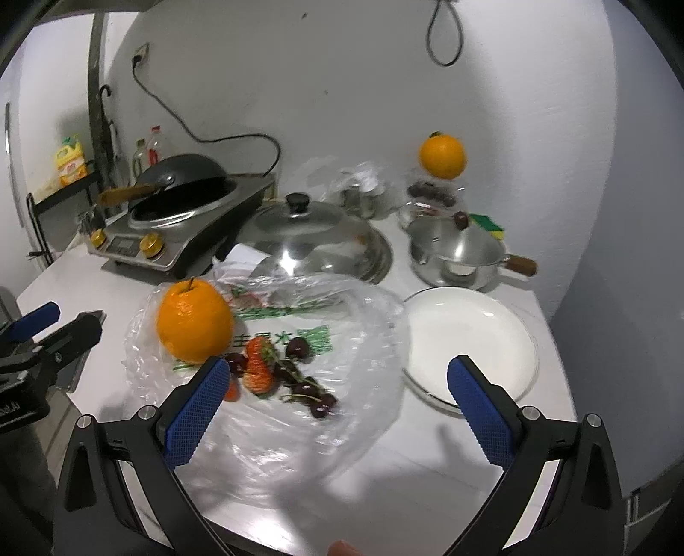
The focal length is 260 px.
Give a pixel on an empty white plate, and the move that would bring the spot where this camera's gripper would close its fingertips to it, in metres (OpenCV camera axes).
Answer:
(470, 338), offset (0.165, 0.036, 0.165)

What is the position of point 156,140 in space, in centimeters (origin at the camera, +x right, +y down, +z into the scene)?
(-59.0, -45.3, 61.2)

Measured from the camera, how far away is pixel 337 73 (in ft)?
1.610

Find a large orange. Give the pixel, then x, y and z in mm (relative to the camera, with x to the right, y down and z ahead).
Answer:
[195,319], at (-144, 39, 235)

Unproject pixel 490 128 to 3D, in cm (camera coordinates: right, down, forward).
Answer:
(36.2, -36.1, 47.1)

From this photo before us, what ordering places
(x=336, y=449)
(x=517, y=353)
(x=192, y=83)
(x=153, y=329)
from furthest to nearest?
(x=192, y=83), (x=517, y=353), (x=153, y=329), (x=336, y=449)

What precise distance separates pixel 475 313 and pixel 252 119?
70.6cm

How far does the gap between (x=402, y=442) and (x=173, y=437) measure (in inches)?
8.26

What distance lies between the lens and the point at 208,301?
251 mm

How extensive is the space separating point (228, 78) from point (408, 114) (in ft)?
1.667

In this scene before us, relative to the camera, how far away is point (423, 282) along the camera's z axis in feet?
1.330

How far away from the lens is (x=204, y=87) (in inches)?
21.99

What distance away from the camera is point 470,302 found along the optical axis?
1.056 ft

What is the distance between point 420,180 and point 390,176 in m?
0.135

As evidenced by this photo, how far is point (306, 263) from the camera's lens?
37.4cm

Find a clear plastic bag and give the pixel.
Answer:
(299, 411)

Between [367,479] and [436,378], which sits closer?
[367,479]

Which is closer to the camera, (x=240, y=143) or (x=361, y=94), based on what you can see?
(x=361, y=94)

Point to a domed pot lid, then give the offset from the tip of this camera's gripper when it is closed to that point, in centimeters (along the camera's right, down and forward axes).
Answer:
(308, 240), offset (-4.5, -9.6, 25.9)

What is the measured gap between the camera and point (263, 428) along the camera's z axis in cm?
21.4

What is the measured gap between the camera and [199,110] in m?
0.605

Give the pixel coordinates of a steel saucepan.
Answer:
(455, 257)
